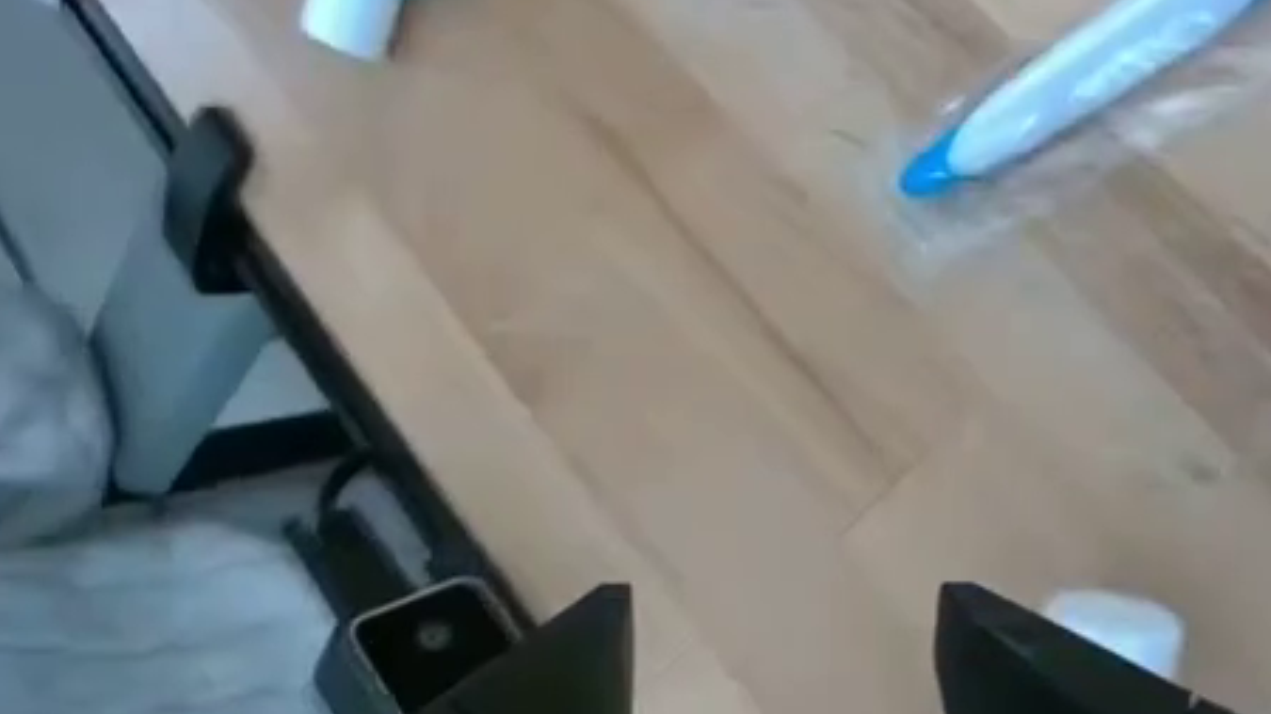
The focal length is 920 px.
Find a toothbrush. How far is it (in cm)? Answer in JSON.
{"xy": [1173, 15], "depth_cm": 14.2}
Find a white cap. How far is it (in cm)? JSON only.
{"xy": [348, 4], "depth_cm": 23.9}
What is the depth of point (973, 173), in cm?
16.5
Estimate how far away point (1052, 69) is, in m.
0.152
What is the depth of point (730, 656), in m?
0.219
